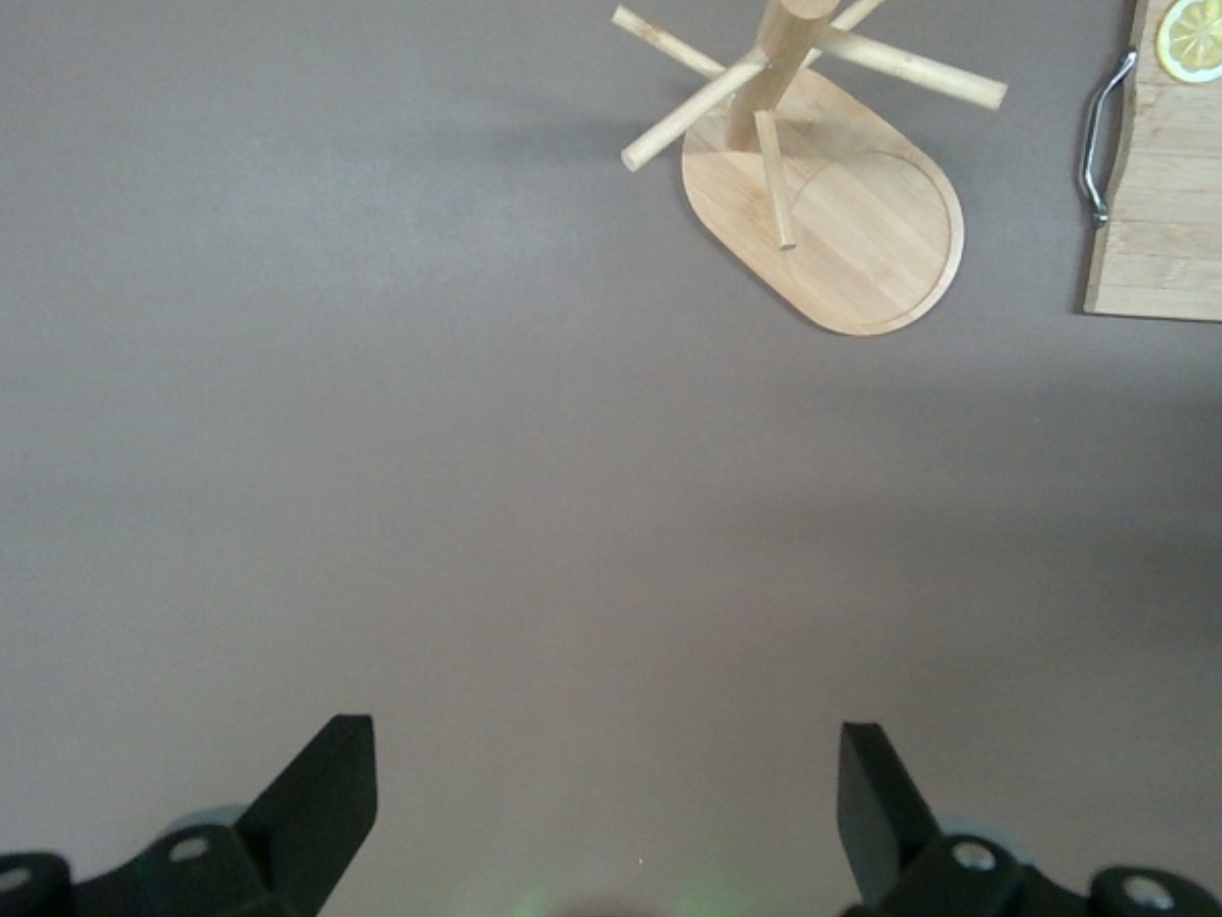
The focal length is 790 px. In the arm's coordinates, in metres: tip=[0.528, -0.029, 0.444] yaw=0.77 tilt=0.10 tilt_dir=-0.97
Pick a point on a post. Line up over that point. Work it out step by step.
Post: at (803, 1)
Going straight down, the gripper lands at: (653, 440)
Offset right in the picture ≈ 0.063 m
Offset up in the picture ≈ 0.200 m
Picture right, in the arm's axes = (cos(yaw), sin(yaw)) = (cos(0.77), sin(0.77)) = (0.718, 0.696)
Picture up, in the arm's axes = (-sin(yaw), cos(yaw)) = (-0.696, 0.718)
Move = offset right × picture right + offset up × picture up = 0.063 × (0.718, 0.696) + 0.200 × (-0.696, 0.718) = (-0.094, 0.187) m
New position = tip + move = (0.528, -0.029) + (-0.094, 0.187) = (0.434, 0.158) m
Distance to move = √((-0.094)² + 0.187²) = 0.209 m
Lined up to begin with (within 0.02 m)? 0.209 ≥ 0.02, so no
